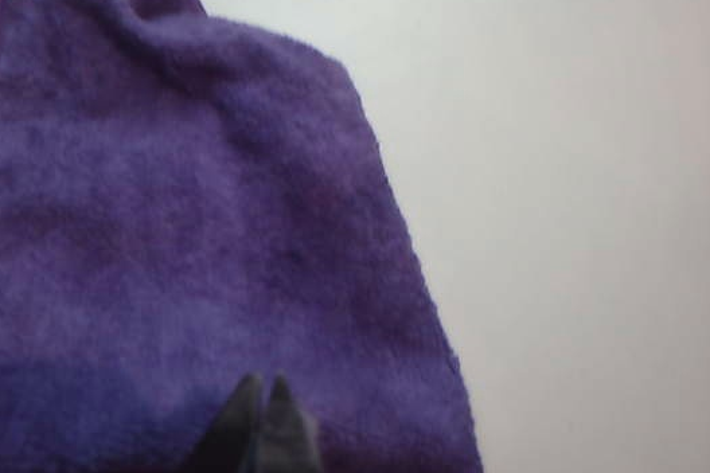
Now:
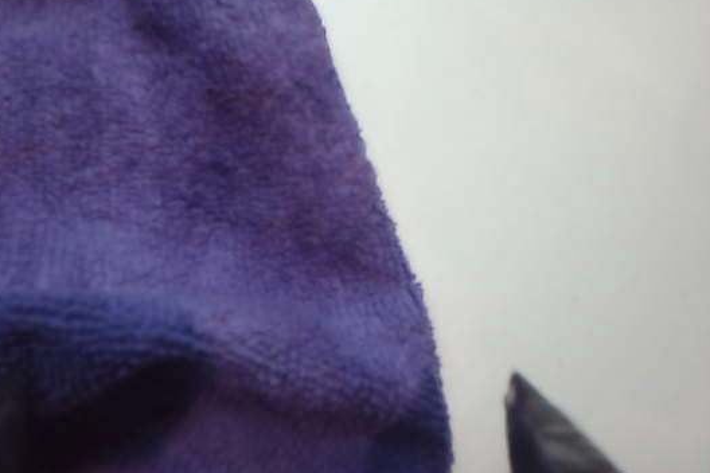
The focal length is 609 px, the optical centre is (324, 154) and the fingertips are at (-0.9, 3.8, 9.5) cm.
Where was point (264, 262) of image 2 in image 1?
[330, 335]
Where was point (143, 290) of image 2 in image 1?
[239, 359]
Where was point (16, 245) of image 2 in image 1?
[140, 316]
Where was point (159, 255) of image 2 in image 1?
[246, 328]
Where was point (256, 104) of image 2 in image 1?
[325, 206]
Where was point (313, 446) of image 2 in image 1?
out of view
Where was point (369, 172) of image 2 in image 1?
[415, 263]
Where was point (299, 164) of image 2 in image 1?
[359, 255]
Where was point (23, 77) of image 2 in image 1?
[144, 181]
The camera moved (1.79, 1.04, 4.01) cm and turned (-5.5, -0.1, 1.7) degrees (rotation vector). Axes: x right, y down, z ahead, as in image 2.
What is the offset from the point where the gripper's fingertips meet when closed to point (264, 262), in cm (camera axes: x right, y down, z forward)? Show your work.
Same point in image 1: (330, 335)
Lens distortion: small
Corrected for the turn = (330, 335) rotated by (5.5, 0.1, -1.7) degrees = (335, 273)
Disparity in x = 335 − 264 = 71 px
Pixels from centre = 335 − 324 = 11 px
Depth = (focal length × move right − pixels from centre × move ahead) ÷ disparity = (609 × 1.79 − 11 × 4.01) ÷ 71 = (1090.11 − 44.11) ÷ 71 = 1046 ÷ 71 = 14.7 cm
Right of the camera = (x − centre x) × depth ÷ focal length = (264 − 324) × 14.7 ÷ 609 = -1.4 cm
Down from the camera = (y − centre y) × depth ÷ focal length = (262 − 154) × 14.7 ÷ 609 = 2.6 cm
Offset = (right, down, depth) − fingertips = (-1.4, 2.6, 14.7) − (-0.9, 3.8, 9.5) = (-0.5, -1.2, 5.2) cm
Would closing now pinch that exact spot? no
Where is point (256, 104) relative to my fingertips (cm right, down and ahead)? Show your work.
Same point in image 1: (325, 206)
Lens distortion: small
Corrected for the turn = (325, 206) rotated by (5.5, 0.1, -1.7) degrees = (327, 147)
Disparity in x = 327 − 256 = 71 px
Pixels from centre = 327 − 324 = 3 px
Depth = (focal length × move right − pixels from centre × move ahead) ÷ disparity = (609 × 1.79 − 3 × 4.01) ÷ 71 = (1090.11 − 12.03) ÷ 71 = 1078.08 ÷ 71 = 15.2 cm
Right of the camera = (x − centre x) × depth ÷ focal length = (256 − 324) × 15.2 ÷ 609 = -1.7 cm
Down from the camera = (y − centre y) × depth ÷ focal length = (104 − 154) × 15.2 ÷ 609 = -1.2 cm
Offset = (right, down, depth) − fingertips = (-1.7, -1.2, 15.2) − (-0.9, 3.8, 9.5) = (-0.8, -5.0, 5.7) cm
Would closing now pinch that exact spot? no
